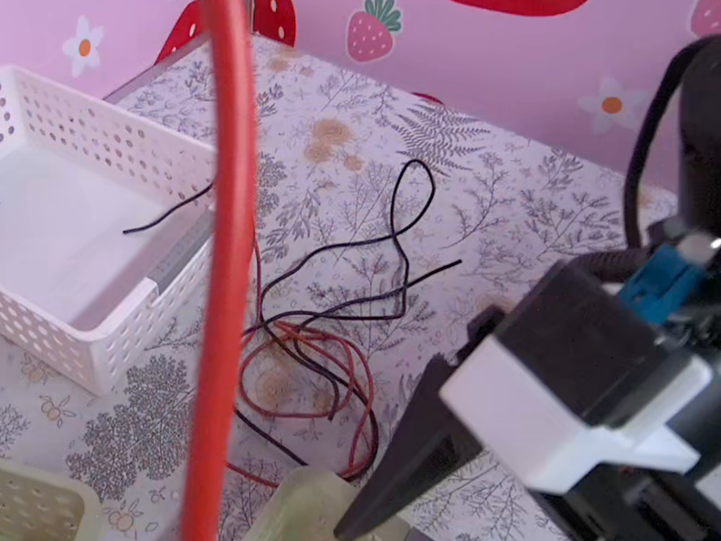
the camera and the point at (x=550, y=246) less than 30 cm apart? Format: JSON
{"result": false}

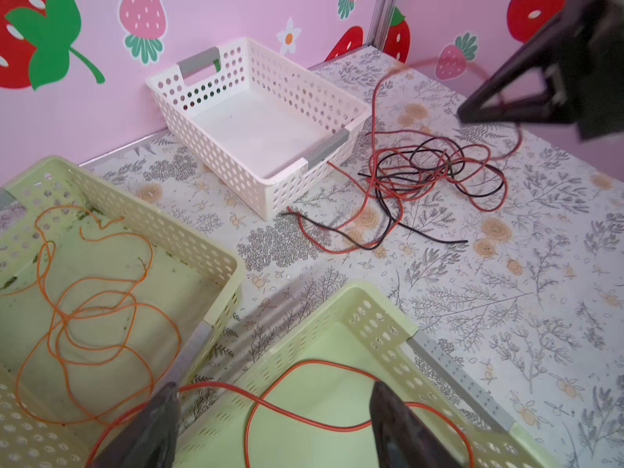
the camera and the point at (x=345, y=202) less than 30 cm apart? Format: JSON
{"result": false}

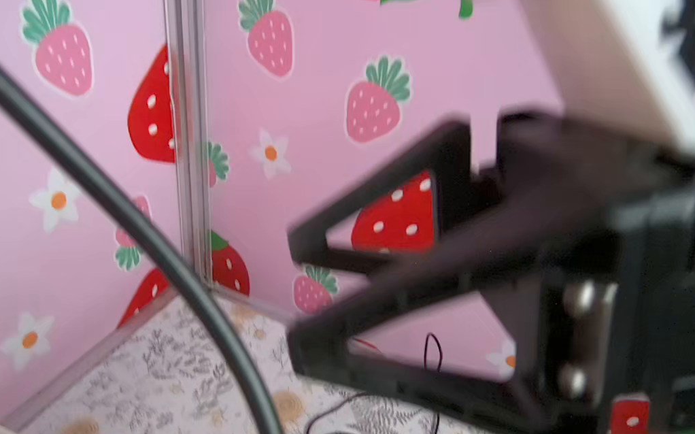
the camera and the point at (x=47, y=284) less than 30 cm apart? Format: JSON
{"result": false}

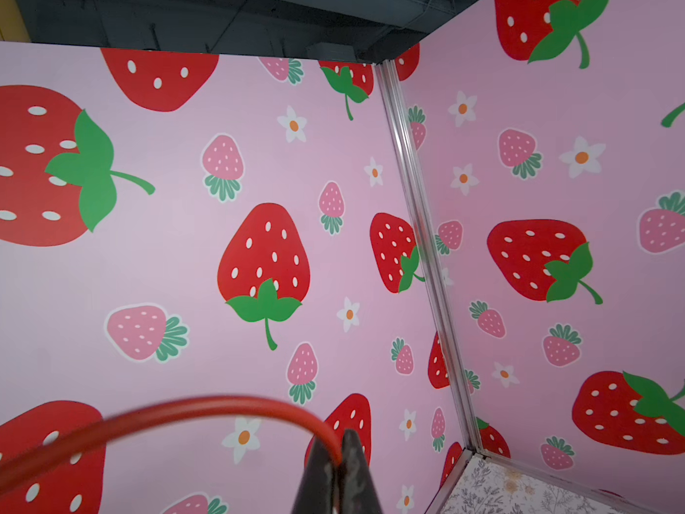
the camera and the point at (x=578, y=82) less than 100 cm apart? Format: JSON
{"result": true}

